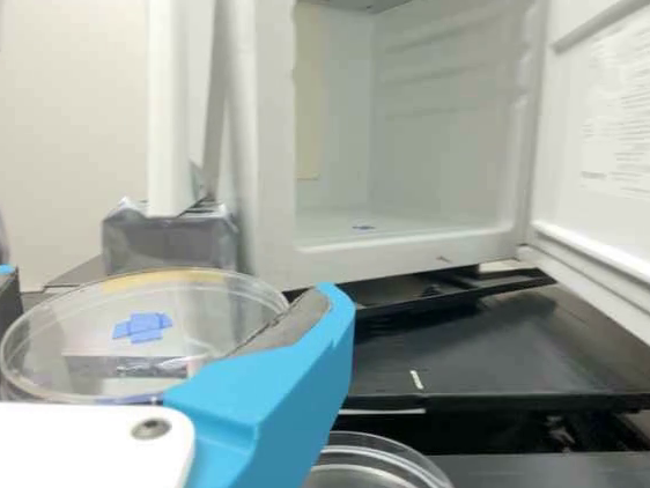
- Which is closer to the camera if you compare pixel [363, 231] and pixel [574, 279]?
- pixel [574, 279]
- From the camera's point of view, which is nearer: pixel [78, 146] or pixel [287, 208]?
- pixel [287, 208]
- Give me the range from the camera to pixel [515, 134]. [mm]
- 545 millimetres
